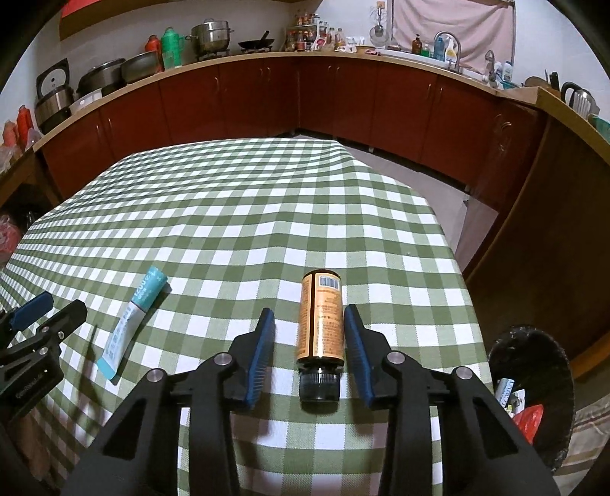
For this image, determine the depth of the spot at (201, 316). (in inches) About 5.4 in.
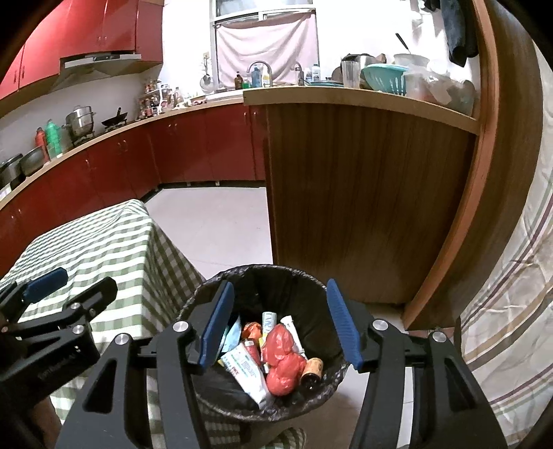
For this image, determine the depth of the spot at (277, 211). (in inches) About 23.2 in.
